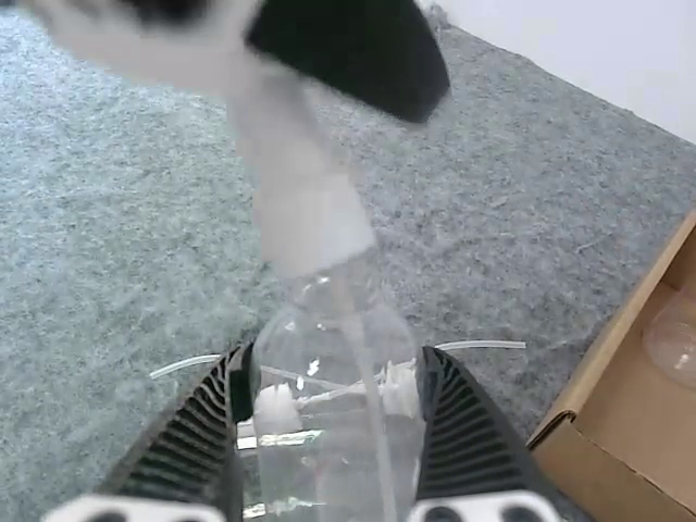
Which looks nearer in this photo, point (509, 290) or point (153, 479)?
point (153, 479)

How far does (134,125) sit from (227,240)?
5.70 inches

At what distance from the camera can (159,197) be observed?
344mm

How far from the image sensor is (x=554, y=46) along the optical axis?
52.8 centimetres

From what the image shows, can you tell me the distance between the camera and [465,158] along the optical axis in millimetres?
424

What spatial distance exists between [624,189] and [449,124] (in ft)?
0.527

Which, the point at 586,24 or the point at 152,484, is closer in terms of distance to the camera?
the point at 152,484

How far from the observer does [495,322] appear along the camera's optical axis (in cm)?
32.4

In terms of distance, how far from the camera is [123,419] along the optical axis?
0.246m

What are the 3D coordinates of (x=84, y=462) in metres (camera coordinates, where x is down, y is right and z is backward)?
(0.095, -0.129, -0.232)

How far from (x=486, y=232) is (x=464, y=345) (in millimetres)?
99

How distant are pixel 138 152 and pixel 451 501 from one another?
363 mm

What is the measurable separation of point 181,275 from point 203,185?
0.273ft

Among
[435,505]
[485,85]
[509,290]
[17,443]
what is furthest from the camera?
[485,85]

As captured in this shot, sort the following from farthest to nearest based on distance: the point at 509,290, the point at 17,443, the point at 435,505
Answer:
the point at 509,290 → the point at 17,443 → the point at 435,505

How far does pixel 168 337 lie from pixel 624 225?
0.348 m

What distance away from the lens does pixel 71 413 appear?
0.809 feet

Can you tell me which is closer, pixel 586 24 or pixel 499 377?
pixel 499 377

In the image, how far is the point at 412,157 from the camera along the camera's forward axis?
0.419 m

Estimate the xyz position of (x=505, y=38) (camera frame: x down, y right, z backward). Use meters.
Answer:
(-0.247, 0.163, -0.545)

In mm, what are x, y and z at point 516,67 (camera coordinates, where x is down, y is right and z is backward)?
(-203, 165, -515)

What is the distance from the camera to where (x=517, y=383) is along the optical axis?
301mm

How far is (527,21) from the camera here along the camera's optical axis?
0.527 meters
